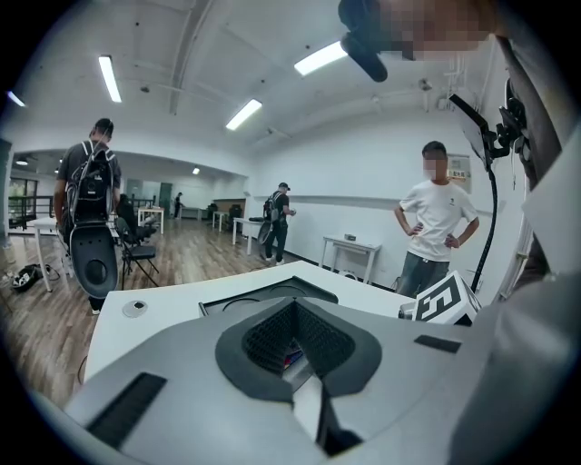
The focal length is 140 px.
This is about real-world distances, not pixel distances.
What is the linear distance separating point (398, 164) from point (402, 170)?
0.347 ft

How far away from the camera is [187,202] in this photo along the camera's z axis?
4941mm

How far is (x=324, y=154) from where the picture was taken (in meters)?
2.593

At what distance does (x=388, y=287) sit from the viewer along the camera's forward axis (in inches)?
75.43

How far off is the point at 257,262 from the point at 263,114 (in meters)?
3.313

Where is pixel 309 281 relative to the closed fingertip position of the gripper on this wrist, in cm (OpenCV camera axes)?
(5.5, 14.5, 41.1)

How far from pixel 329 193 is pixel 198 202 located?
5.548 meters

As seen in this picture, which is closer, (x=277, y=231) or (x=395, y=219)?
(x=395, y=219)

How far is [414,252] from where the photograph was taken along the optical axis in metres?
0.837

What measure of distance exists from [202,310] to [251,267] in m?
2.283

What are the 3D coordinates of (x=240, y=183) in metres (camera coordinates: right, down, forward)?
(-2.043, -1.846, 4.961)

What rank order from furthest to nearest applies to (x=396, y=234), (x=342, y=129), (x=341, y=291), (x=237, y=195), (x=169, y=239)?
(x=237, y=195) > (x=169, y=239) > (x=342, y=129) > (x=396, y=234) > (x=341, y=291)

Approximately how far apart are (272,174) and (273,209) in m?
1.771

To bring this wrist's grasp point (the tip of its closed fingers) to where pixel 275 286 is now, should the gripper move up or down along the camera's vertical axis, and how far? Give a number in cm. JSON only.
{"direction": "down", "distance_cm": 7.7}

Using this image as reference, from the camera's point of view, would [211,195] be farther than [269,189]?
Yes

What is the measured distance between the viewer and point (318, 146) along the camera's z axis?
2679mm

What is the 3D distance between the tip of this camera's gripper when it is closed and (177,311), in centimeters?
32.4

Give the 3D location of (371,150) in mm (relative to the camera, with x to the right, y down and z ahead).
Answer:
(1335, -1369, 1957)

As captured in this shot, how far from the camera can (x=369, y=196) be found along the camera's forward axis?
2.070m

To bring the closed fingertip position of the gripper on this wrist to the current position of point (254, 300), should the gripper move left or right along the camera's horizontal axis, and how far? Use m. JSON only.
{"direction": "left", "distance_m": 0.083}

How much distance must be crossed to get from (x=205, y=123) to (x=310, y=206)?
3.792 m

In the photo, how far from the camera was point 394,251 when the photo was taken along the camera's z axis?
6.132ft

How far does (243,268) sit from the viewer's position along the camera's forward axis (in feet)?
7.324

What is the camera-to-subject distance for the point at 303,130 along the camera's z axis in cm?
289.0

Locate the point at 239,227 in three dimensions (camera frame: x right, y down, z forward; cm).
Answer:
(-199.7, -12.1, 490.3)

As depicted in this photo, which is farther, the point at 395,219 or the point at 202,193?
the point at 202,193

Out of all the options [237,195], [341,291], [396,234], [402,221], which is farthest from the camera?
[237,195]
